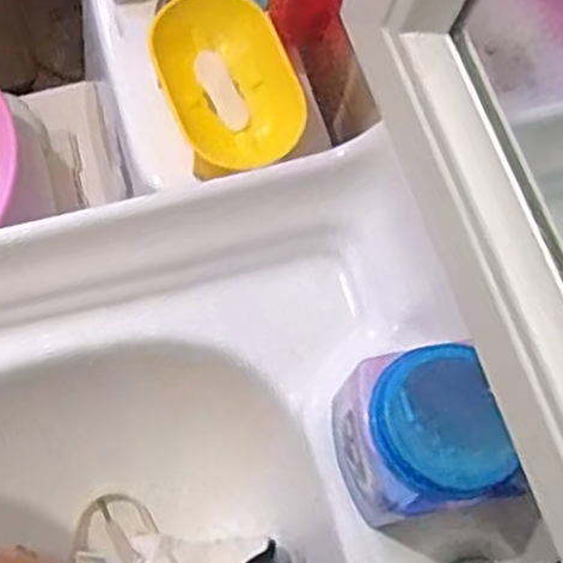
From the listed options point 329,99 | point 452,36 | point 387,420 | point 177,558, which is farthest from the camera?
point 329,99

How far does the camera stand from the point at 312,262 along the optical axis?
0.58m

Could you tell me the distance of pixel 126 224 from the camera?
547 millimetres

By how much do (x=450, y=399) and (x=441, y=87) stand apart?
0.667ft

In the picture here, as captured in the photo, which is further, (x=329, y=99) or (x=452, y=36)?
(x=329, y=99)

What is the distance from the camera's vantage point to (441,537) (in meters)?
0.52

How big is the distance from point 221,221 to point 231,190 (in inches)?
0.90

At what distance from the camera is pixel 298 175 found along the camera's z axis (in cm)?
56.8

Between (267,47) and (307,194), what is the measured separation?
0.423 ft

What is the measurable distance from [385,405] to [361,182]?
187 mm

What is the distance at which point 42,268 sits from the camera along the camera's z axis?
21.23 inches

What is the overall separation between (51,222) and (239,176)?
0.13 m

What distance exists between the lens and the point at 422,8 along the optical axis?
0.24 m

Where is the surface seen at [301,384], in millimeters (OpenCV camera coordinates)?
(12, 71, 567)

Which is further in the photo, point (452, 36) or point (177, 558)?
point (177, 558)

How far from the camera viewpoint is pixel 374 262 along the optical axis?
0.57m

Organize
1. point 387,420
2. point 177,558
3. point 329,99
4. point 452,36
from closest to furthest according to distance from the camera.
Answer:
point 452,36 → point 387,420 → point 177,558 → point 329,99

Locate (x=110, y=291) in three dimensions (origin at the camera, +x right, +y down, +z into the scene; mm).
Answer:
(-121, 7, 556)

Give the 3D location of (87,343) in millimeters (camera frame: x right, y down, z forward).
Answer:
(-138, 44, 558)

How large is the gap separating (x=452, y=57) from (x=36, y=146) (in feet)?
2.73

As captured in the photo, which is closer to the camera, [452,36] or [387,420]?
[452,36]

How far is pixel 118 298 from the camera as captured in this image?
22.04 inches

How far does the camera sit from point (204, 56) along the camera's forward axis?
61.5cm
